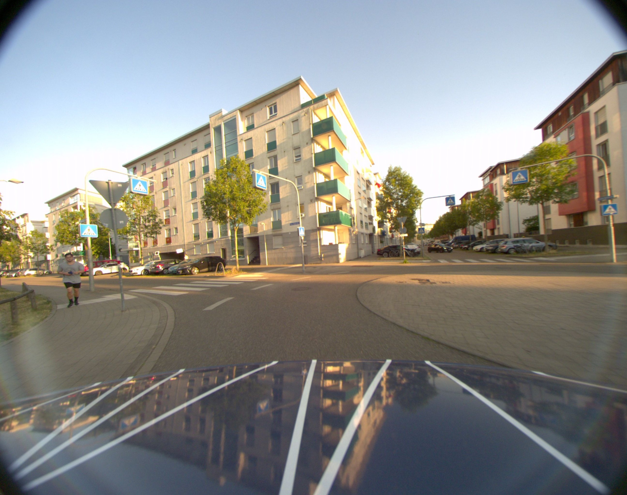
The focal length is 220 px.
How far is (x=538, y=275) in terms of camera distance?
931 cm

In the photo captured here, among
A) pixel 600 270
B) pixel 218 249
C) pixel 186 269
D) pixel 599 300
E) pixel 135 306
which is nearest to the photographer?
pixel 599 300

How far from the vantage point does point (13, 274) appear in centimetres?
4409

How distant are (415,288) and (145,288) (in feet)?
44.7

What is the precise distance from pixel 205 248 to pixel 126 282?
41.8ft

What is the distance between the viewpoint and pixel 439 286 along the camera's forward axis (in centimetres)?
789

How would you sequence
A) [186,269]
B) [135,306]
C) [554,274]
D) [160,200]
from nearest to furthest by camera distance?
[135,306]
[554,274]
[186,269]
[160,200]

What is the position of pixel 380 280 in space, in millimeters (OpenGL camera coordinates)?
(2887, -1349, -9616)

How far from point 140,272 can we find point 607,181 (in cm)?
4268

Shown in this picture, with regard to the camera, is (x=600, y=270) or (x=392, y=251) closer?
(x=600, y=270)

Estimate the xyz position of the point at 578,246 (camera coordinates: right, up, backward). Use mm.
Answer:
(26055, 297, -21779)

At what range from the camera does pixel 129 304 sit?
7846mm

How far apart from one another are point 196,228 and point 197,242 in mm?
1898

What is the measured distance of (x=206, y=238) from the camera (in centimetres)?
2869

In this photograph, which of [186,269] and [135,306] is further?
[186,269]

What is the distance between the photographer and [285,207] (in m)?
22.8

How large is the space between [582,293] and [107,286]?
22.5 meters

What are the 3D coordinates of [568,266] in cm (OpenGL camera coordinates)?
(1379, -90, -1195)

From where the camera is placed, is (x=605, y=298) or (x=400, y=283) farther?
(x=400, y=283)

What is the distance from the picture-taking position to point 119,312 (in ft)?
20.4

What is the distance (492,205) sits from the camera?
29792 mm

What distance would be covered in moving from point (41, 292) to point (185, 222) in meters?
19.8

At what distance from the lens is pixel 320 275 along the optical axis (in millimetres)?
13491
